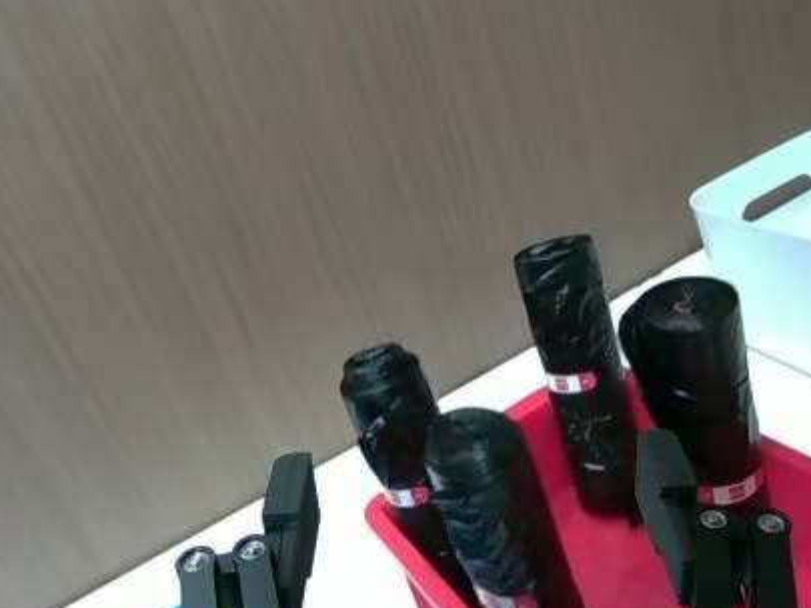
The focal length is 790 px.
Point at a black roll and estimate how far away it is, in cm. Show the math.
Location: (491, 501)
Opposite edges: (452, 546), (548, 510)
Apparent span = √((548 − 452)² + (546 − 510)²) = 103 px
Physical span ≈ 4.0 cm
Depth = focal length × physical span ÷ apparent span = 790 × 4.0 ÷ 103 = 30.7 cm
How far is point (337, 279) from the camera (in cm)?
58.3
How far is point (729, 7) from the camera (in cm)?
70.0
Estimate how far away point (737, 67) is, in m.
0.72
